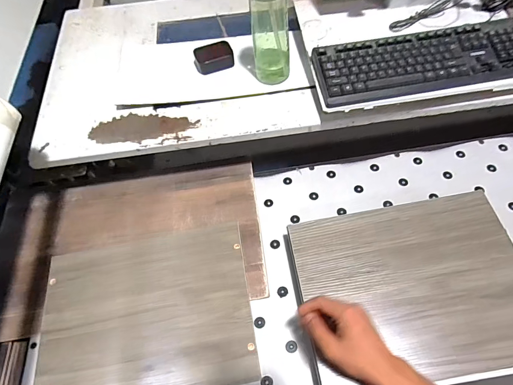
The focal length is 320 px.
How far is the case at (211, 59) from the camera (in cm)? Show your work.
Edge pixels: (194, 63), (233, 52)
Real size: about 8.6 cm
Size in the image = sqrt((233 - 194)^2 + (63 - 52)^2) = 41 px
Depth = focal length * real size / size in the image = 320 * 8.6 / 41 = 67.1 cm
